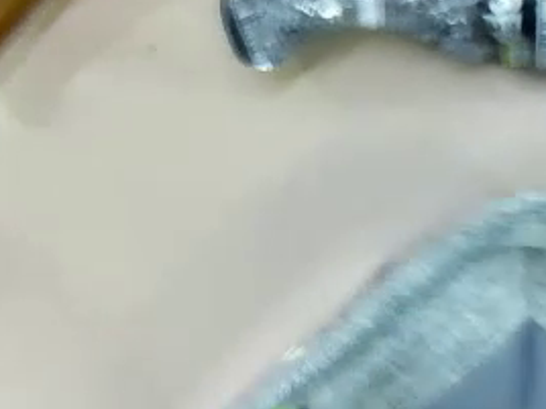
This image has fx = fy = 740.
closer one (point (x=58, y=330), point (x=489, y=363)): point (x=489, y=363)
point (x=78, y=283) z-depth: 13 inches
sensor-to-point (x=471, y=296) distance: 10 inches
point (x=369, y=232) observed depth: 11 inches
direct distance point (x=489, y=363)–point (x=471, y=296): 1 inch
camera range to point (x=35, y=64): 14 inches
